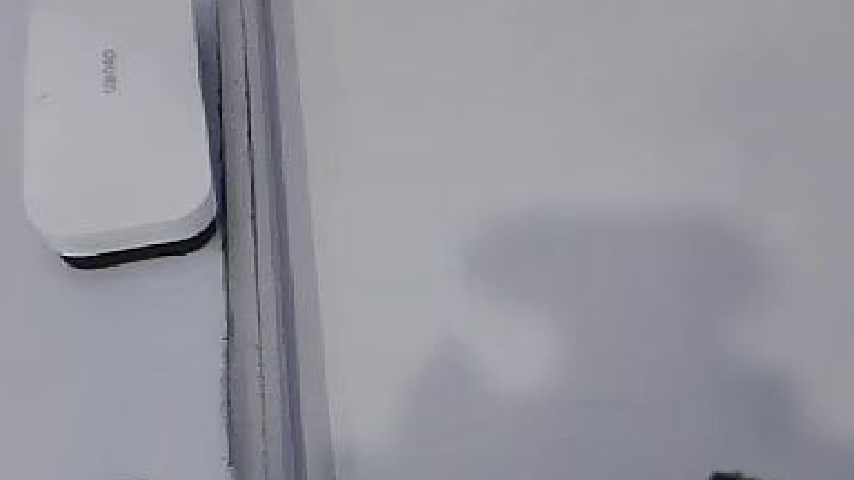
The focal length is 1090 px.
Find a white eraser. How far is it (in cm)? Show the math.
Position in the image: (118, 190)
Opposite edges: (25, 131), (204, 110)
Size in the image = √((204 − 25)² + (131 − 110)²) = 180 px
Real size ≈ 6.2 cm
Depth = focal length × real size / size in the image = 1090 × 6.2 / 180 = 37.5 cm
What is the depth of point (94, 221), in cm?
36.3
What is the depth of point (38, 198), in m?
0.37
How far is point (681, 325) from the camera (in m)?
0.38
